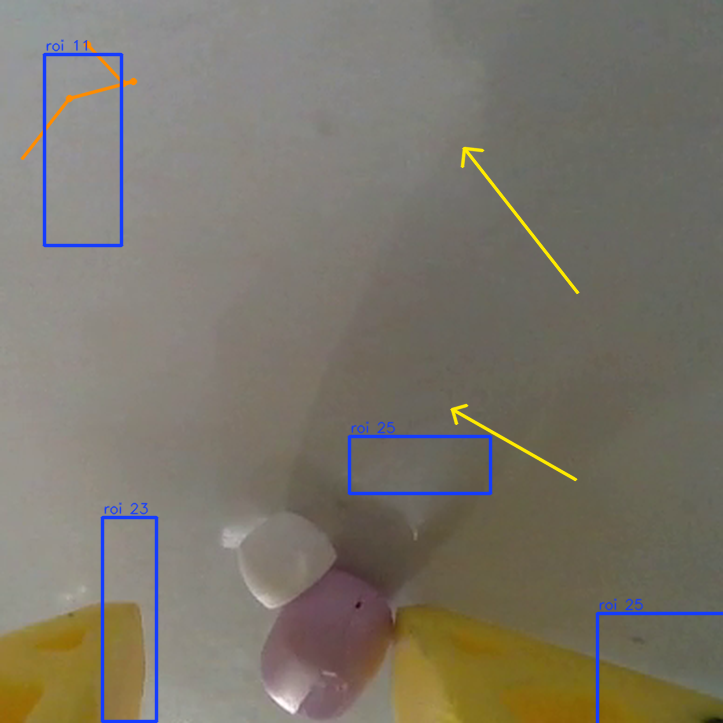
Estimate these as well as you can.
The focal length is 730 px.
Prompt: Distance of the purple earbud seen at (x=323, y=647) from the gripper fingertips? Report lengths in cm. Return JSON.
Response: {"result_cm": 0.8}

